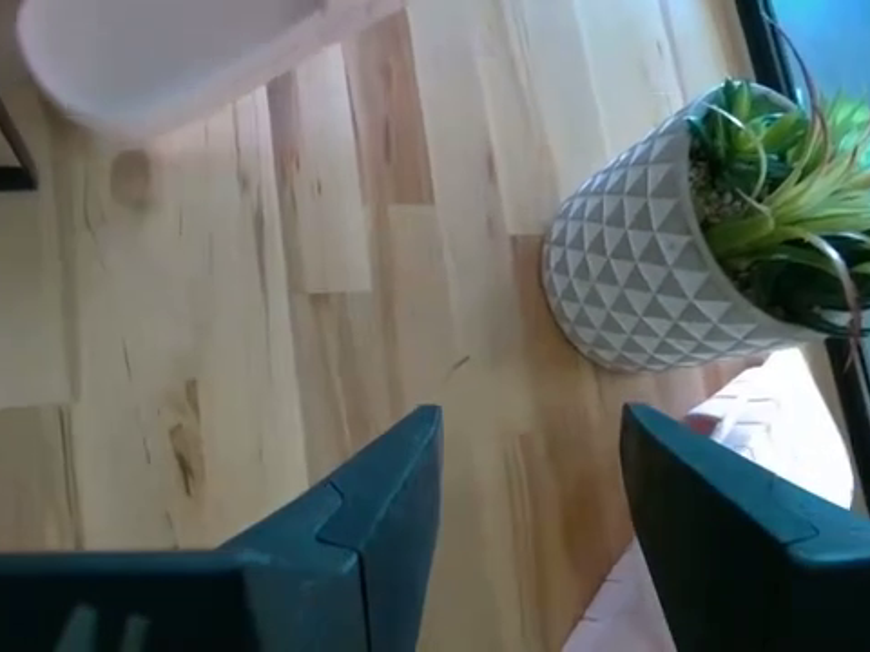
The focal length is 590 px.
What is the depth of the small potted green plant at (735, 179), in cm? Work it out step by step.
Real span ≈ 12.7 cm
Endpoints: (721, 85), (762, 352)
Span in pixels = √((762 − 721)² + (352 − 85)²) = 270 px
Depth = focal length × real span / span in pixels = 590 × 12.7 / 270 = 27.8 cm
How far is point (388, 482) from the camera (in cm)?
7.3
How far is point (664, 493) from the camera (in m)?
0.09
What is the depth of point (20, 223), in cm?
25.0
